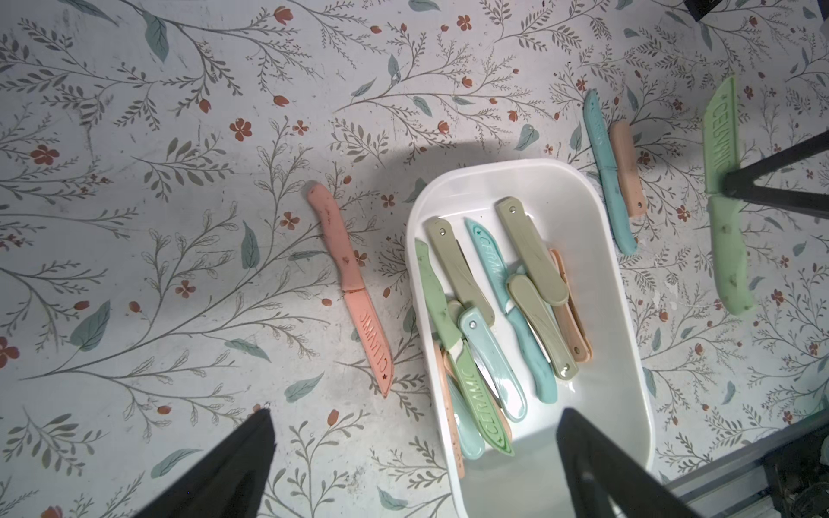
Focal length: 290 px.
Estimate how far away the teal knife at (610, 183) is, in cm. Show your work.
Actual size ≈ 17.1 cm
Endpoints: (587, 92), (629, 255)
Size in pixels = √((629 − 587)² + (255 − 92)²) = 168 px
Depth = focal length × actual size ÷ size in pixels = 290 × 17.1 ÷ 168 = 29.5 cm
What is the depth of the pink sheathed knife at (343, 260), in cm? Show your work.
Actual size ≈ 16.7 cm
Endpoints: (315, 182), (390, 386)
Size in pixels = √((390 − 315)² + (386 − 182)²) = 217 px
Depth = focal length × actual size ÷ size in pixels = 290 × 16.7 ÷ 217 = 22.3 cm
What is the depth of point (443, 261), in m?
0.25
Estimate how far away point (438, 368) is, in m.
0.22
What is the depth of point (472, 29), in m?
0.30
